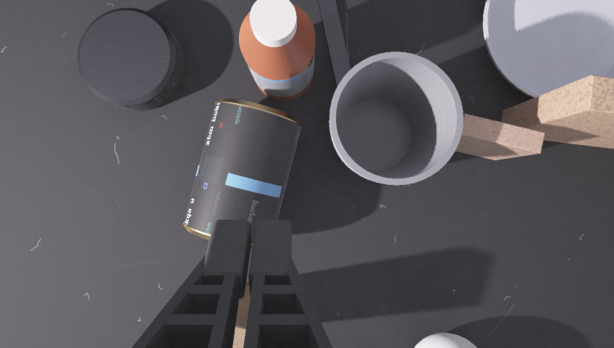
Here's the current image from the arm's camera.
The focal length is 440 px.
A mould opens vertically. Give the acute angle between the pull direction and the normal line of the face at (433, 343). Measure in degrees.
79
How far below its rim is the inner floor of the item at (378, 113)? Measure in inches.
3.8
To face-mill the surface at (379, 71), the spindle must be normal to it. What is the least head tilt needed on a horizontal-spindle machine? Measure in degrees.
5
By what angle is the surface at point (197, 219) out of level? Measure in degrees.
35
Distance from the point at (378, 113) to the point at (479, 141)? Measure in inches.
4.0
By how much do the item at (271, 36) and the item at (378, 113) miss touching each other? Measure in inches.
1.2
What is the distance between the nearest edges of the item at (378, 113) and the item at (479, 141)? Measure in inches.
0.2
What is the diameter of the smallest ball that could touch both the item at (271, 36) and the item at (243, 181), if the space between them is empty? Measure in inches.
0.7
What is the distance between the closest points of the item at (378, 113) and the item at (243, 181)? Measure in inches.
1.0
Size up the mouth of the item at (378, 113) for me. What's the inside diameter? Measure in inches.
3.3
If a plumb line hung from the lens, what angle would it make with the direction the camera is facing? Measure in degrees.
2
